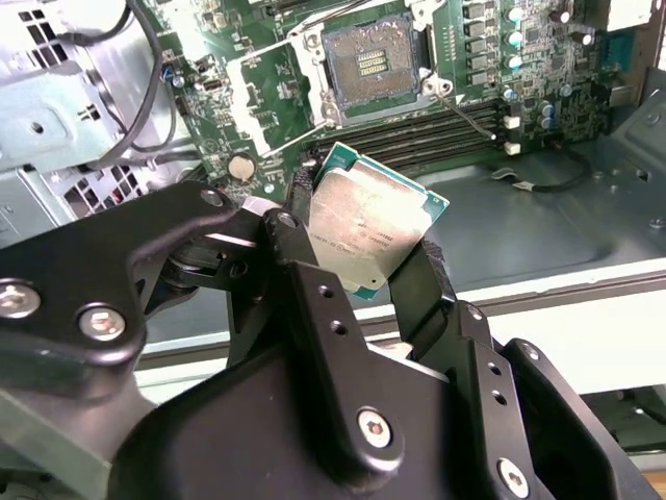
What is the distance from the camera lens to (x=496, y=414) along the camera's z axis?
82mm

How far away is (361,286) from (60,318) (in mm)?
117

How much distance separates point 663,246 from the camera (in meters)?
0.211

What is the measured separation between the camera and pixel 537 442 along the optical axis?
0.326ft

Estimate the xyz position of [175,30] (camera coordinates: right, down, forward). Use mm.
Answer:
(-103, -143, 270)

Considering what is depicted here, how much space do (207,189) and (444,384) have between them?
77mm

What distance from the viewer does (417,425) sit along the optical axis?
78 mm

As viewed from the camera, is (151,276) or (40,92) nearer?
(151,276)

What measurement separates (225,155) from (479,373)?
275mm

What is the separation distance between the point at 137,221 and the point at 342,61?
0.229 m

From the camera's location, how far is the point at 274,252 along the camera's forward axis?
102 mm

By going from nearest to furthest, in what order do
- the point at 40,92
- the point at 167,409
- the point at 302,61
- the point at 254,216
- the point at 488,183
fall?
the point at 167,409 → the point at 254,216 → the point at 40,92 → the point at 302,61 → the point at 488,183

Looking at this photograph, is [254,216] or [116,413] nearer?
[116,413]

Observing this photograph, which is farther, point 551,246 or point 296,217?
point 551,246

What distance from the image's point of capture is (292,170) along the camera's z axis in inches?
12.83

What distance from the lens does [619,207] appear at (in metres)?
0.242

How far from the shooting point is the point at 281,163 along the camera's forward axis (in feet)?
1.060

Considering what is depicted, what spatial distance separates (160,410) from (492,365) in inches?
2.92

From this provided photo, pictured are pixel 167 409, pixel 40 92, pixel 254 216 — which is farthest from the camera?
pixel 40 92

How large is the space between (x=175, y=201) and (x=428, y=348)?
0.081 m

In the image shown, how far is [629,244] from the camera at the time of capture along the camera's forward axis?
220 millimetres

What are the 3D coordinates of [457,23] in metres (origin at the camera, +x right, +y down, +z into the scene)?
(0.081, -0.144, 0.264)

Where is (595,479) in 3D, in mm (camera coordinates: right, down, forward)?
(54, 48, 84)
